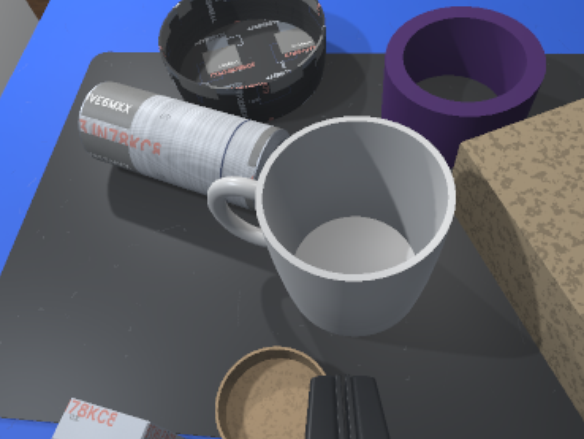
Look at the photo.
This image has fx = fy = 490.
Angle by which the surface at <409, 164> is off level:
89 deg
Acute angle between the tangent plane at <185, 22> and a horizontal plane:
87 deg
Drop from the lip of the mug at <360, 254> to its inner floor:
8.0 cm
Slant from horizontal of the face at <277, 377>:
0 deg
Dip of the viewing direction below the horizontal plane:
57 deg
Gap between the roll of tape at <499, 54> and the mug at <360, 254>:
5.1 cm
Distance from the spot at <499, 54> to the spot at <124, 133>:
25.3 cm
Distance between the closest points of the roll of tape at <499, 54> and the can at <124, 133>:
6.9 cm
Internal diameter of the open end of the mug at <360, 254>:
8.5 cm
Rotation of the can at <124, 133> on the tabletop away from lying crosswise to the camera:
24 deg
